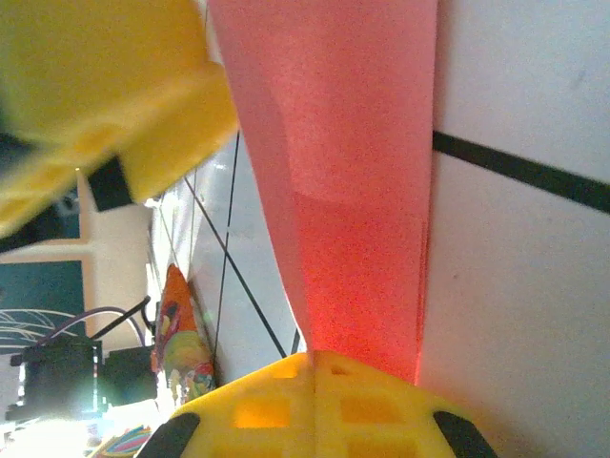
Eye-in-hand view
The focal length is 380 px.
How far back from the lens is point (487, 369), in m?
0.072
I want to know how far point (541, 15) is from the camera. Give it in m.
0.061
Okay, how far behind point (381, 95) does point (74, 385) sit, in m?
0.291
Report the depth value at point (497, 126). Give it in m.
0.068
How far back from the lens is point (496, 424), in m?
0.070
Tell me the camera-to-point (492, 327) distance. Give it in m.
0.070
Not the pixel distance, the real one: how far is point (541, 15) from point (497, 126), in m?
0.018
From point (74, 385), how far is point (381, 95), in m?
0.425
